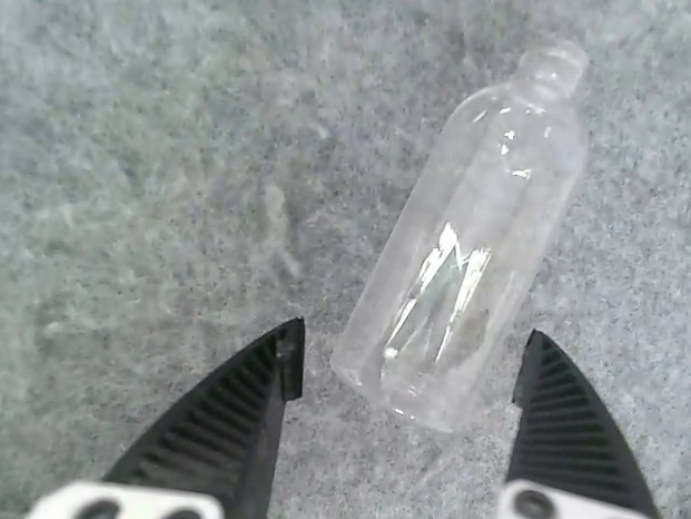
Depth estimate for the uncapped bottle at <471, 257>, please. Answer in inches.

6.8

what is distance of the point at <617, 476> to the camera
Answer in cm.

8.1

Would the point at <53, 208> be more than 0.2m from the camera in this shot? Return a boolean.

False

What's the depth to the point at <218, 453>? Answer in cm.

8.7

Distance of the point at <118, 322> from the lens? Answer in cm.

14.3

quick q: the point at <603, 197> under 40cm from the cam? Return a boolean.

True

